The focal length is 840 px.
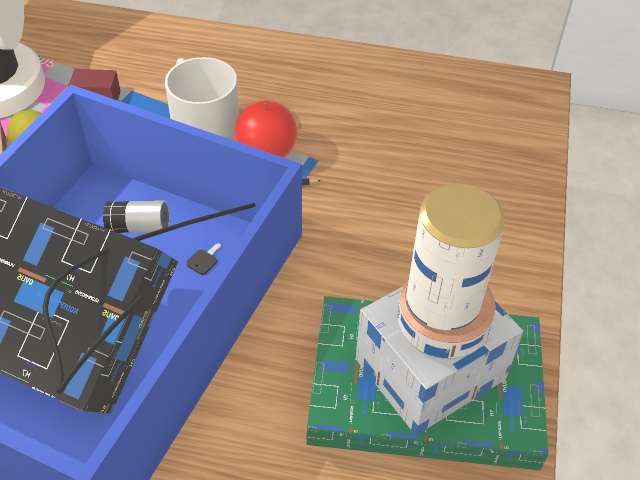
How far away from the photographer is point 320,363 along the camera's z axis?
852 millimetres

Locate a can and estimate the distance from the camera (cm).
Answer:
(453, 255), 64.7 cm

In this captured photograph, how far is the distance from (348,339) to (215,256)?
0.202m

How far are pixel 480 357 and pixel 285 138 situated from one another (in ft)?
1.328

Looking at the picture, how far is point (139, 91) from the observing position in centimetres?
116.3

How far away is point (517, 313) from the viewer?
0.937 metres

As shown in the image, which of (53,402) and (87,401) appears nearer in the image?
(87,401)

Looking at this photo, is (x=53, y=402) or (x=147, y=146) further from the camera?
(x=147, y=146)

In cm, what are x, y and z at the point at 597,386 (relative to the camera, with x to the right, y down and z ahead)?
(53.3, 28.1, 162.0)

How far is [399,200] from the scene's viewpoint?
1.042 meters

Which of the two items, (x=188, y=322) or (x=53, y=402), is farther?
(x=53, y=402)

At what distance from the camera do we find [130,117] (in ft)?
3.164

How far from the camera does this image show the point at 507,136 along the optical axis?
3.667ft

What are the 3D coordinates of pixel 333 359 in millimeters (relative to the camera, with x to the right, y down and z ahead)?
(14, 121, 855)

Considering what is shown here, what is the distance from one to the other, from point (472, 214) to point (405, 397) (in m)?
0.214

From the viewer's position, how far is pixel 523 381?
842mm

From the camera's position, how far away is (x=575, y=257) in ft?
5.974

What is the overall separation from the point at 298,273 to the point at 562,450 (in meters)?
0.811
